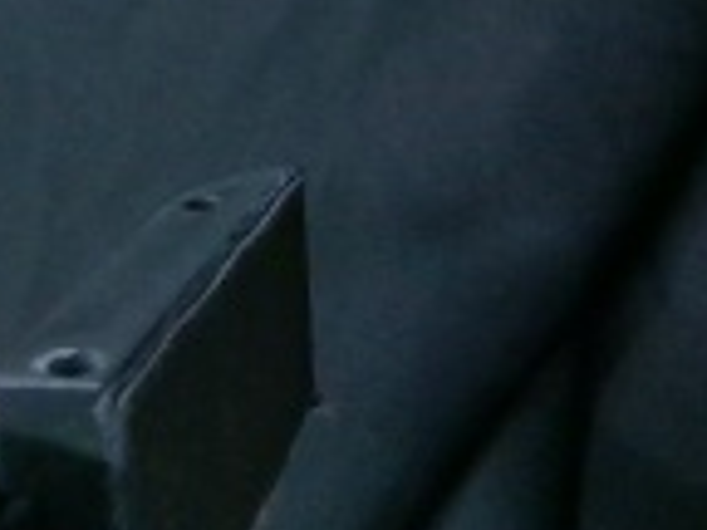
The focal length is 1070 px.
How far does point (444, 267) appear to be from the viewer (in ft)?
0.472

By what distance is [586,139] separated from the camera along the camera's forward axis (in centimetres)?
13.3

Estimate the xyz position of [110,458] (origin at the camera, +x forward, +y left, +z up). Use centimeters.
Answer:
(7.0, 1.4, -1.1)

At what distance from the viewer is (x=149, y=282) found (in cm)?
8.1

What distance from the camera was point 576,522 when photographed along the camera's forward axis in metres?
0.130

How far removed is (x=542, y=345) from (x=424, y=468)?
0.022m

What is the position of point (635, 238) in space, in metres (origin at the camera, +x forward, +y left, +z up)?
(0.134, -0.036, 0.003)

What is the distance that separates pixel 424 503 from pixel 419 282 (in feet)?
0.094

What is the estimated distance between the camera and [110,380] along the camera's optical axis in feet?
0.228

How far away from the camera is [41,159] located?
0.740 ft

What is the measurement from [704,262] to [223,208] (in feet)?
0.205

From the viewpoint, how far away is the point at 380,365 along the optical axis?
0.147 m

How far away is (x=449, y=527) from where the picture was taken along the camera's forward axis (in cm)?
13.9

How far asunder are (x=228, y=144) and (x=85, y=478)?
12.1 cm

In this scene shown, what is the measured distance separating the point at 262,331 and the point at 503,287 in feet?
0.178

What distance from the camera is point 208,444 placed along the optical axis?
81 millimetres

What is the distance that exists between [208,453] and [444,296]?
0.066 metres

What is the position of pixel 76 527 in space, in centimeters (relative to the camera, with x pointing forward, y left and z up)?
(7.2, 1.6, -1.6)
